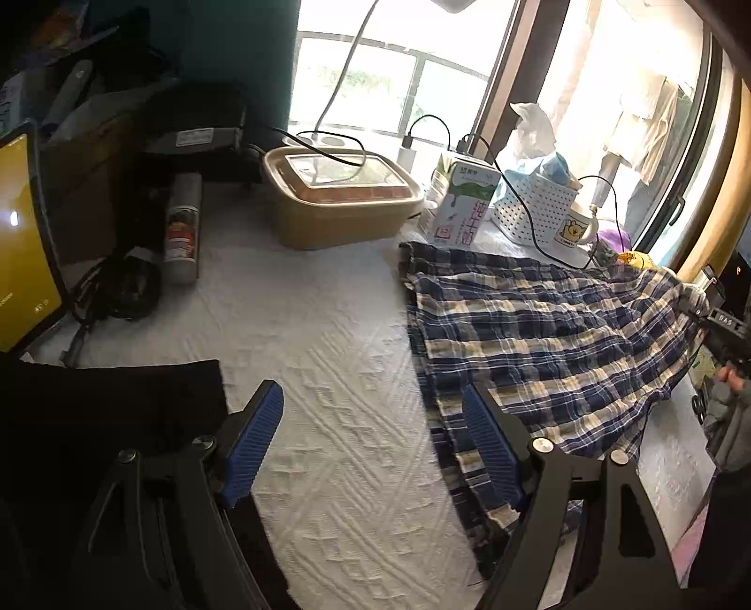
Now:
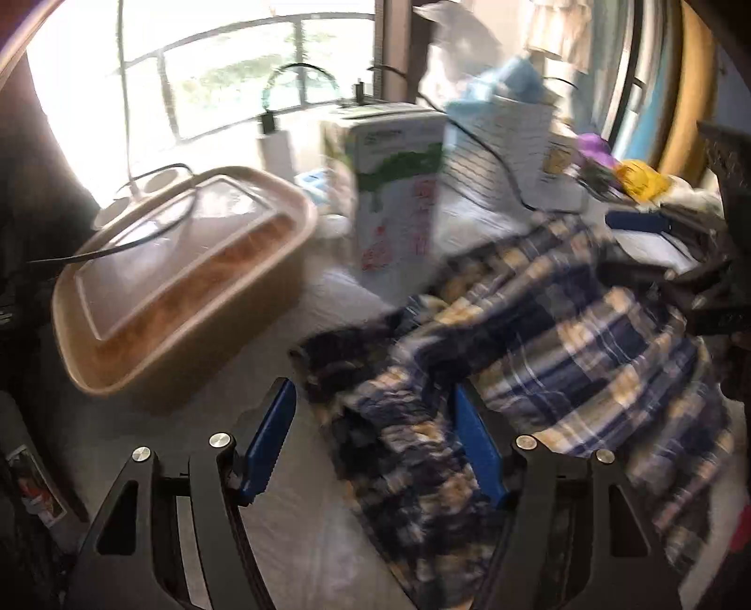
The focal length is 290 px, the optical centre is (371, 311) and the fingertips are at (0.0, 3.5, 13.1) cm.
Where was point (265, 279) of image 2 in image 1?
[388, 210]
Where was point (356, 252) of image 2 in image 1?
[435, 225]
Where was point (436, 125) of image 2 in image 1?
[495, 176]
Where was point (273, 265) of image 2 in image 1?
[395, 203]
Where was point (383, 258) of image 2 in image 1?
[447, 235]
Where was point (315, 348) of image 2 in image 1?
[414, 246]
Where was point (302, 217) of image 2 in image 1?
[417, 193]
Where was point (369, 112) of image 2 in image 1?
[463, 158]
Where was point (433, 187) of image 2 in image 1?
[484, 208]
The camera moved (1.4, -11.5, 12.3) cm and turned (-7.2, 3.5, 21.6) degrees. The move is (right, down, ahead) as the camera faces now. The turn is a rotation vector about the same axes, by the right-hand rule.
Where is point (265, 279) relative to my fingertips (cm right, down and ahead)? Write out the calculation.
Same point in image 1: (388, 210)
Lens distortion: too large to triangulate
Estimated depth ≈ 13.2 cm
Right of the camera ≈ -5.1 cm
Down from the camera ≈ -1.5 cm
From the fingertips = (right, down, depth) - fingertips = (-5.1, -1.5, 13.2) - (0.0, 3.5, 13.1) = (-5.1, -5.0, 0.1) cm
Between the fingers? no
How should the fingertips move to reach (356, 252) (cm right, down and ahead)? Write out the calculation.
Same point in image 1: (435, 225)
Lens distortion: too large to triangulate
Estimated depth ≈ 17.1 cm
Right of the camera = (x - centre x) * depth / focal length = (356 - 371) * 17.1 / 290 = -0.9 cm
Down from the camera = (y - centre y) * depth / focal length = (252 - 311) * 17.1 / 290 = -3.5 cm
From the fingertips = (right, down, depth) - fingertips = (-0.9, -3.5, 17.1) - (0.0, 3.5, 13.1) = (-0.9, -7.0, 4.0) cm
Between the fingers? no
